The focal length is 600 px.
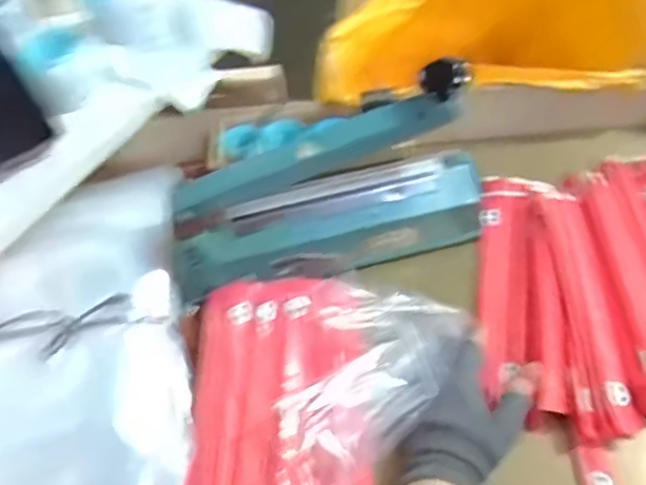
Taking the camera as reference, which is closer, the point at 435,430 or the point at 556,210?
the point at 435,430

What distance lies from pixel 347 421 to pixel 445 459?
80 mm

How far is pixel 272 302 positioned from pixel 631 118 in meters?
0.457

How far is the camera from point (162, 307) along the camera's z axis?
56.1 centimetres

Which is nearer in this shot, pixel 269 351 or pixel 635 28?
pixel 269 351

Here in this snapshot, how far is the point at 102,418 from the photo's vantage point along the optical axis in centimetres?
49.3

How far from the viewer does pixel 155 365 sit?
1.707 feet

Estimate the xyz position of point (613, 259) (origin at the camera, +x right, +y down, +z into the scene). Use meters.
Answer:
(0.273, 0.016, 0.563)

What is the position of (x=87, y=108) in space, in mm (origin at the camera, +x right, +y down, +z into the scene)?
(-241, -138, 617)

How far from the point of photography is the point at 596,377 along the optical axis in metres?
0.501

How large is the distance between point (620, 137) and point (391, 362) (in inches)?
15.51

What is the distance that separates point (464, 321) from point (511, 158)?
0.792 feet

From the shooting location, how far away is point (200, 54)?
0.650 meters

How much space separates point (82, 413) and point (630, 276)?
50.0cm

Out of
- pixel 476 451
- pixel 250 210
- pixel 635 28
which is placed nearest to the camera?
pixel 476 451

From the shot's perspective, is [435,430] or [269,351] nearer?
[435,430]

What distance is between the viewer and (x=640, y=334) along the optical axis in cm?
52.0

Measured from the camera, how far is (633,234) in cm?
59.7

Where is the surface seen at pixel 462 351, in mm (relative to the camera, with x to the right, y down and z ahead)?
(117, 92, 505)

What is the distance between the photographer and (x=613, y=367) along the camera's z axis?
0.503m

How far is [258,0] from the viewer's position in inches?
67.67

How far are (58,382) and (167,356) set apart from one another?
0.089 meters

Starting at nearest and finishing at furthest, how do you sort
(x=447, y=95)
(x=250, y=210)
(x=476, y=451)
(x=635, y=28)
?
1. (x=476, y=451)
2. (x=447, y=95)
3. (x=250, y=210)
4. (x=635, y=28)
